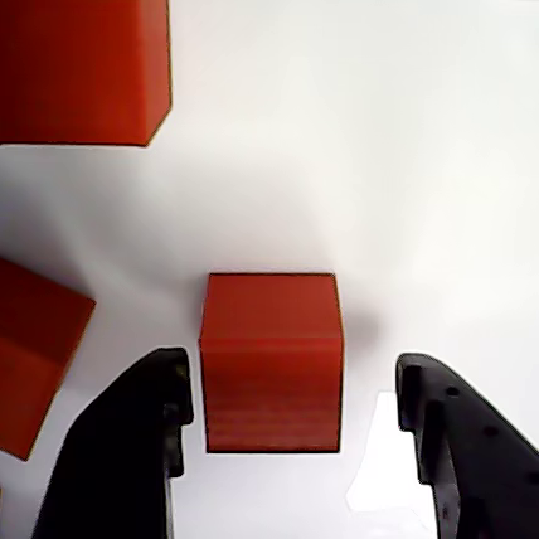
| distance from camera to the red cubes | 91 millimeters |
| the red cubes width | 19 millimeters |
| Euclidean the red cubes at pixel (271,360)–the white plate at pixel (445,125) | 42 millimeters |
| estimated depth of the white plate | 98 millimeters |
